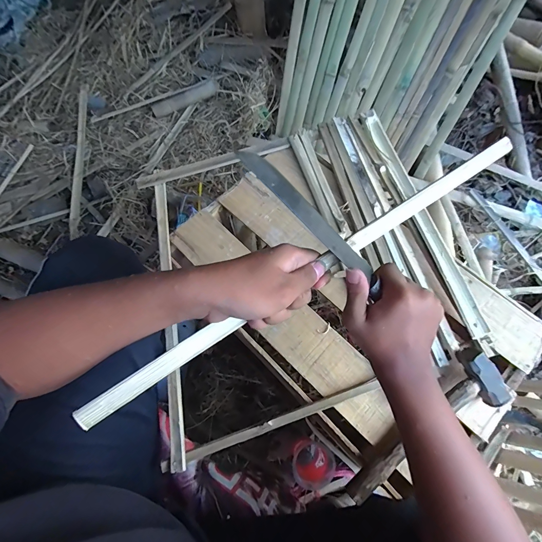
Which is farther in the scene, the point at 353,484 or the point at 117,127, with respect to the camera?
the point at 117,127

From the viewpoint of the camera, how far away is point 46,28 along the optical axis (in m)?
1.197

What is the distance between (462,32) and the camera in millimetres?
683

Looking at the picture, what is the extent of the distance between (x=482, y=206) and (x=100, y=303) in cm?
96.6

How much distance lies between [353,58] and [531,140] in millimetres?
641

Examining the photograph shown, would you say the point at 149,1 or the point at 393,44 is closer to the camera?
the point at 393,44

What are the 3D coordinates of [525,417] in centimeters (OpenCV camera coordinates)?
(57.3, 32.8, 68.7)

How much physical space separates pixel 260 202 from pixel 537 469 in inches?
31.32

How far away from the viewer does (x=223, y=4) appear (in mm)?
1037

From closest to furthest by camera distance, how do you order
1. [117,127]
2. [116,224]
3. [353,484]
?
[353,484], [116,224], [117,127]

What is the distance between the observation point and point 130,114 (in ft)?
3.445

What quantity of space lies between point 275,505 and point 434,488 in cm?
35.0

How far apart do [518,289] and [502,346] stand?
0.379 meters

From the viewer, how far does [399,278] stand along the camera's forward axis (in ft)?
1.013

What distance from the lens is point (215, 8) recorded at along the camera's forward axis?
1043 millimetres

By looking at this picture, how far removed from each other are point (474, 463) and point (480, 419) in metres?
0.231

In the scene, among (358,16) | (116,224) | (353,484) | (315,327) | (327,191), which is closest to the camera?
(353,484)

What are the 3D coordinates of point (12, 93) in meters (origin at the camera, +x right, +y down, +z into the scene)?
(-0.939, -0.644, 1.109)

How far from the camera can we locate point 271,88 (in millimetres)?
962

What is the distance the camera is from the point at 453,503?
0.875ft

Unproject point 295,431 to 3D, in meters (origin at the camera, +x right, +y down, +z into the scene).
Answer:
(0.060, 0.393, 0.748)

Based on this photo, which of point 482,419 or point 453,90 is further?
point 453,90

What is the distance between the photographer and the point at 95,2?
3.988 feet
